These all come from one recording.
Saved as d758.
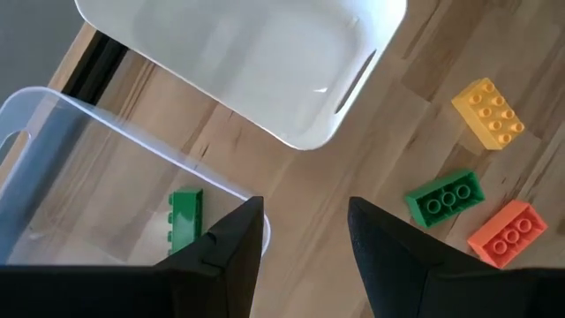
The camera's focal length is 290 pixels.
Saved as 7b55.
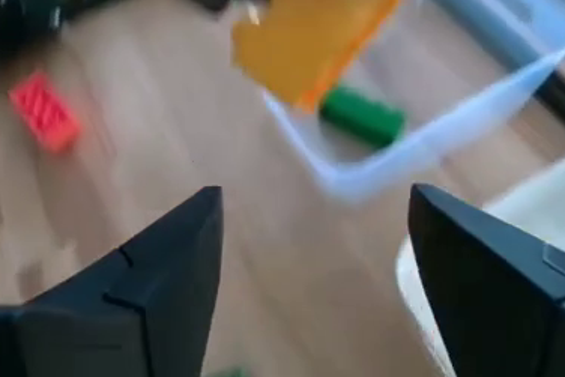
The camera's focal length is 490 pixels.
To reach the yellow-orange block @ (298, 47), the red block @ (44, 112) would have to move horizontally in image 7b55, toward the right.
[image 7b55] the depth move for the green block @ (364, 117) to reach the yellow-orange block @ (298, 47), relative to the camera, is closer
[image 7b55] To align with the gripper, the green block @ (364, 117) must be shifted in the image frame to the left.
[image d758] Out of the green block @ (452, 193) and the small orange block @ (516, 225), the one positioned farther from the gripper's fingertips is the small orange block.
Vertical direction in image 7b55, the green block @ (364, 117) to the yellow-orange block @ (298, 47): up.
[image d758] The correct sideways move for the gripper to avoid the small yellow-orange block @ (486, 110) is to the left.
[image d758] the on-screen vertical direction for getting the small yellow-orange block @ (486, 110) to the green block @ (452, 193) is down
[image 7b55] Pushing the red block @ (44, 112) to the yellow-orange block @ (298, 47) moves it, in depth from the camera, closer
